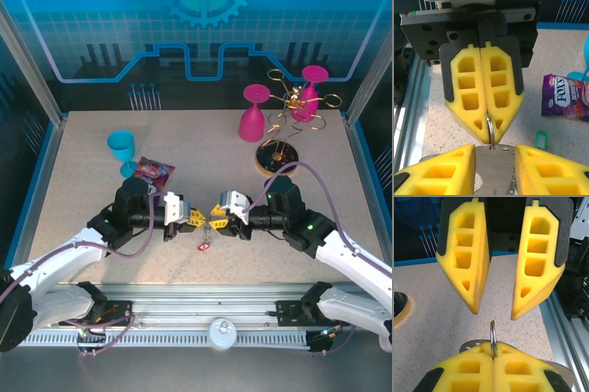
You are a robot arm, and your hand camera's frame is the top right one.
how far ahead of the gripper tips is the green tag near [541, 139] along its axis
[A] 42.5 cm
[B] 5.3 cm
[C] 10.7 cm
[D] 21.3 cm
[D] 21.3 cm
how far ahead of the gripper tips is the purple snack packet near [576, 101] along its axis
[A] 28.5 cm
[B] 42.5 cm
[A] 28.5 cm
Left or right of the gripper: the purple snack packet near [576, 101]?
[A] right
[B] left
[A] right
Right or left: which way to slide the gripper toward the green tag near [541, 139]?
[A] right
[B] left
[A] right
